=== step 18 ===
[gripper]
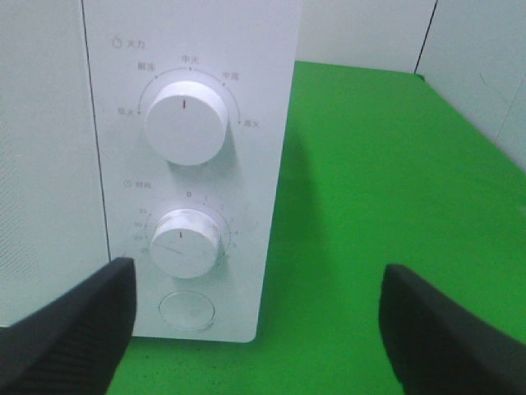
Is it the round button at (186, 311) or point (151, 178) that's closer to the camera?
point (151, 178)
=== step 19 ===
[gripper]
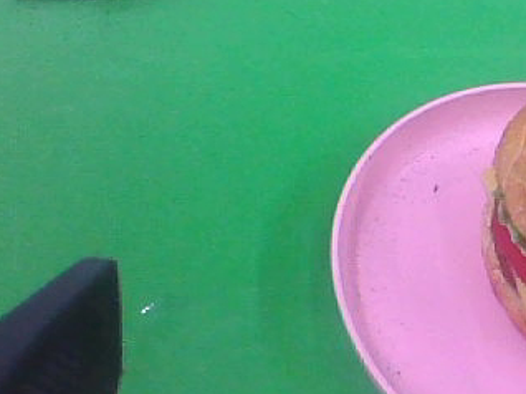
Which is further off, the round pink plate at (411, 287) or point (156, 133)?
point (156, 133)
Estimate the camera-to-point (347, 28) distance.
0.50 m
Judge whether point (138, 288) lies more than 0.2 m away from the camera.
yep
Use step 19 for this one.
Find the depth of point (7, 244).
0.44 m
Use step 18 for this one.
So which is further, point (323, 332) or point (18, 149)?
point (323, 332)
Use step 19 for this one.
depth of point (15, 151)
0.47 m
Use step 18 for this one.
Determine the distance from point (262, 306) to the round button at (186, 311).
0.08 m
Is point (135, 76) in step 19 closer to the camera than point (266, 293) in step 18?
nope
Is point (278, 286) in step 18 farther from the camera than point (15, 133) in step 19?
nope
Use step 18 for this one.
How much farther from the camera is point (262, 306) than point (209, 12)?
0.16 m
